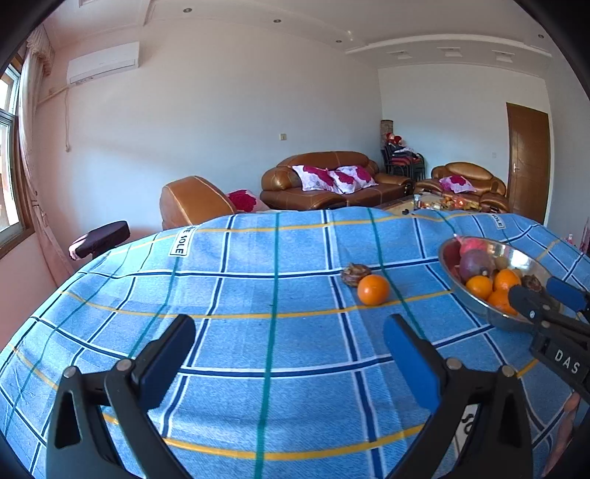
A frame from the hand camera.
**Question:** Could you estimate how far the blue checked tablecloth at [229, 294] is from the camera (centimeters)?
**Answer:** 28.6

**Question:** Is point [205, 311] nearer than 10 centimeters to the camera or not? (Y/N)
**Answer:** N.

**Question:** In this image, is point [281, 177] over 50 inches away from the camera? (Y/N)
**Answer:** Y.

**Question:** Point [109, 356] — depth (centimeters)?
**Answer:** 17.7

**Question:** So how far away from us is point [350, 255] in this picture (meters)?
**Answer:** 0.327

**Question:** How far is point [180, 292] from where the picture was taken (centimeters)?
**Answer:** 29.0

